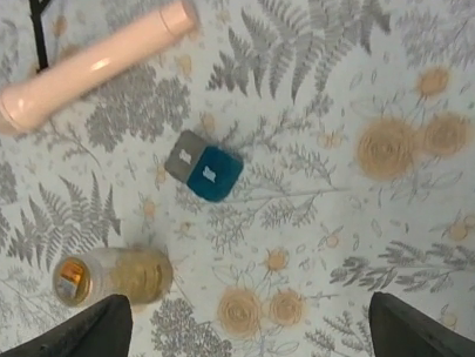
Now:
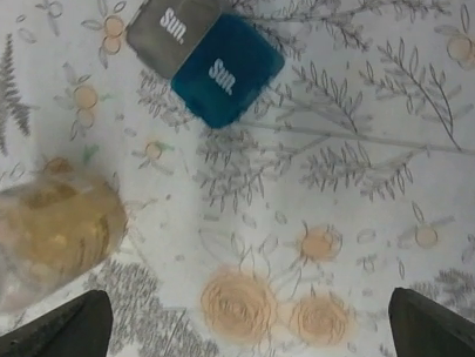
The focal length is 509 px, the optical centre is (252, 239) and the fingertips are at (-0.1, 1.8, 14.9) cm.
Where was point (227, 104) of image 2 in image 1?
[213, 187]
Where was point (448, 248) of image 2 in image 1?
[345, 244]
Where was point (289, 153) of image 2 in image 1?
[253, 212]
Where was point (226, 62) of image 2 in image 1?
[210, 166]
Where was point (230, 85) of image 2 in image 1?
[213, 177]
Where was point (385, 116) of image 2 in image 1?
[296, 181]
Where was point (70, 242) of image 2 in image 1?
[141, 282]
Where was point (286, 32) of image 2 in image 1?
[242, 152]
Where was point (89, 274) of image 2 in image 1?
[154, 310]
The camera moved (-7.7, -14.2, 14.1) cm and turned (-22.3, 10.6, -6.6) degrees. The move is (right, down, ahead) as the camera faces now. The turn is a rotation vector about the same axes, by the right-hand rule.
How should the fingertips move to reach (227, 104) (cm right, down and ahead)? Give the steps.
Same point in image 1: (213, 187)
Lens distortion: small
With the camera's turn undone = (213, 187) rotated by (22.3, -10.6, 6.6) degrees = (123, -50)
Parallax in y = -50 - 104 = -154 px
Pixels from centre = -50 - 239 = -289 px
Depth = (focal length * move down - pixels from centre * move ahead) / parallax = (509 * (-14.2) - (-289) * 14.1) / (-154) = (-7227.8 - (-4074.9)) / (-154) = -3152.9 / (-154) = 20.5 cm
Right of the camera = (x - centre x) * depth / focal length = (227 - 252) * 20.5 / 509 = -1.0 cm
Down from the camera = (y - centre y) * depth / focal length = (104 - 239) * 20.5 / 509 = -5.4 cm
Offset = (right, down, depth) - fingertips = (-1.0, -5.4, 20.5) - (-0.1, 1.8, 14.9) = (-0.9, -7.2, 5.6) cm
Between the fingers? no
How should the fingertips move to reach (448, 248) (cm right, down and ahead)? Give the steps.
Same point in image 1: (345, 244)
Lens distortion: small
With the camera's turn undone = (345, 244) rotated by (22.3, -10.6, 6.6) degrees = (263, 44)
Parallax in y = 44 - 248 = -204 px
Pixels from centre = 44 - 239 = -195 px
Depth = (focal length * move down - pixels from centre * move ahead) / parallax = (509 * (-14.2) - (-195) * 14.1) / (-204) = (-7227.8 - (-2749.5)) / (-204) = -4478.3 / (-204) = 22.0 cm
Right of the camera = (x - centre x) * depth / focal length = (448 - 252) * 22.0 / 509 = 8.5 cm
Down from the camera = (y - centre y) * depth / focal length = (248 - 239) * 22.0 / 509 = 0.4 cm
Offset = (right, down, depth) - fingertips = (8.5, 0.4, 22.0) - (-0.1, 1.8, 14.9) = (8.6, -1.4, 7.1) cm
Between the fingers? no
